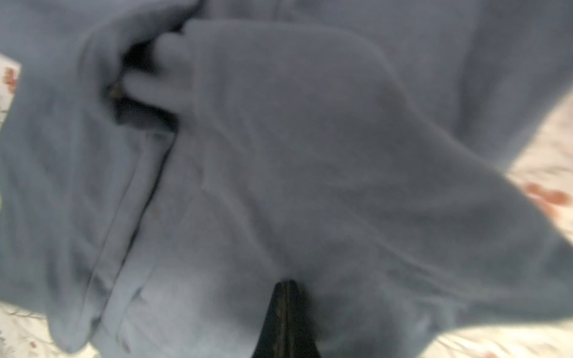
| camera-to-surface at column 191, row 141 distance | 9.5 centimetres |
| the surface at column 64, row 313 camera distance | 13.0 centimetres |
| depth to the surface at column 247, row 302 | 9.8 centimetres |
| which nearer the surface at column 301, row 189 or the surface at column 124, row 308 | the surface at column 301, row 189 |
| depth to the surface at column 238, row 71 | 8.2 centimetres |
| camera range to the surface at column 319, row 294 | 8.8 centimetres |
